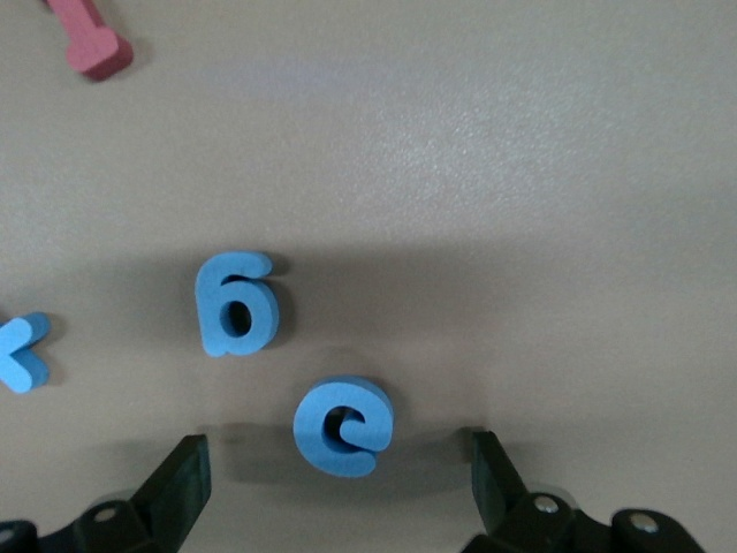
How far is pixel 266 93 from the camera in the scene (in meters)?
0.137

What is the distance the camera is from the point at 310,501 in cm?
15.2

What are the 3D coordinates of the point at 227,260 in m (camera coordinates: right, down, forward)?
(-0.044, -0.005, 0.136)

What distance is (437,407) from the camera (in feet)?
0.479

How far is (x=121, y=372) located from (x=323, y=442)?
7.3cm

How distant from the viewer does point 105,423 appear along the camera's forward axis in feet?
0.499

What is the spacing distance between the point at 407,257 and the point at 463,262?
18mm

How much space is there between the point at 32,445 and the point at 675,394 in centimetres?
21.7

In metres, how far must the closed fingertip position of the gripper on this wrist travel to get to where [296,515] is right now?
0.029

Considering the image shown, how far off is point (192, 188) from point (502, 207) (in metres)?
0.097

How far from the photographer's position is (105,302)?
5.78 inches

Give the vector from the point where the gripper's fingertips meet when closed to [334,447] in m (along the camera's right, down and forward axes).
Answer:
(-0.001, -0.005, -0.021)

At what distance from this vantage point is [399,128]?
0.446 ft

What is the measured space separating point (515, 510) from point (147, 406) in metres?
0.120

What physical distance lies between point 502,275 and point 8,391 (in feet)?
0.562

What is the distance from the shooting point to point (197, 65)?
0.448ft

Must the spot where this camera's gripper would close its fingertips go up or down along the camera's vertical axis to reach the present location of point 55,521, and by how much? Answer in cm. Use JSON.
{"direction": "down", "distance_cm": 2.7}

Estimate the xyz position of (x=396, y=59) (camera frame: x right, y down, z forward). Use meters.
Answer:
(0.008, -0.066, 0.134)

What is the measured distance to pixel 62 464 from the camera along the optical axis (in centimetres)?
15.5

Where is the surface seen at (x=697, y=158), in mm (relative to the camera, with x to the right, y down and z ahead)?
(98, -36, 133)

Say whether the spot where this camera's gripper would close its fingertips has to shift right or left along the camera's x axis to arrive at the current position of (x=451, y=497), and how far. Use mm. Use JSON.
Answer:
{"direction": "right", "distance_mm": 38}

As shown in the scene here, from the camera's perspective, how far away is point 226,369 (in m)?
0.148
